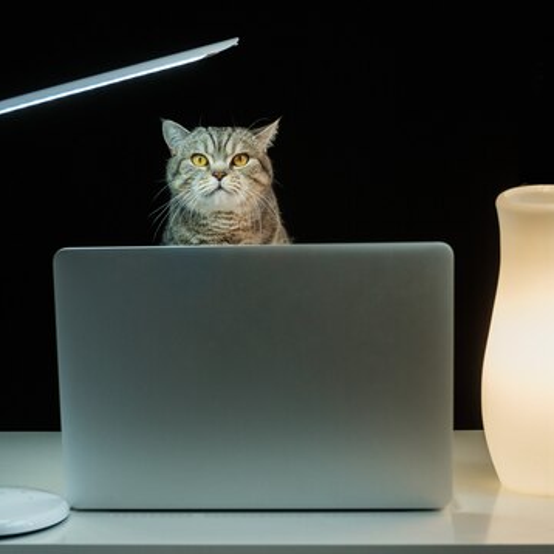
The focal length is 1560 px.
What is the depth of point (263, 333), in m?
1.390
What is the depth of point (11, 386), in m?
1.879
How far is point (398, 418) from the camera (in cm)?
139.4
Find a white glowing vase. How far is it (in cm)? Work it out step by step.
Location: (550, 347)
Opposite edges: (543, 186), (553, 492)
Size in pixels = √((553 − 543)² + (492 − 186)²) = 306 px
True size ≈ 28.6 cm
Depth = focal length × true size ÷ size in pixels = 1560 × 28.6 ÷ 306 = 145.8 cm
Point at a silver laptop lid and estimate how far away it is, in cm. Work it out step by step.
Location: (256, 375)
Opposite edges: (61, 375), (451, 378)
Size in pixels = √((451 − 61)² + (378 − 375)²) = 390 px
True size ≈ 34.9 cm
Depth = focal length × true size ÷ size in pixels = 1560 × 34.9 ÷ 390 = 139.6 cm
